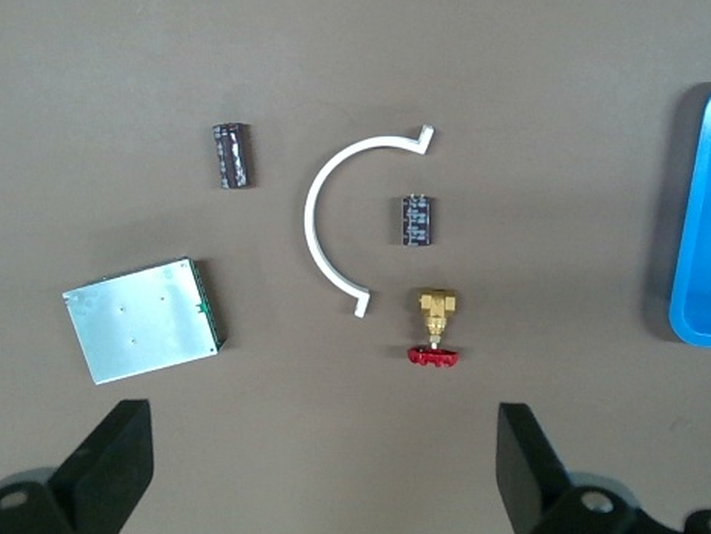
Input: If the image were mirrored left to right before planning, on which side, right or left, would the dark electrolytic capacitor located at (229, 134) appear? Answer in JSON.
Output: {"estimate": "right"}
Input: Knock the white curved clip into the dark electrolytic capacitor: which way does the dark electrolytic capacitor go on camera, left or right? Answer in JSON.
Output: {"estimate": "left"}
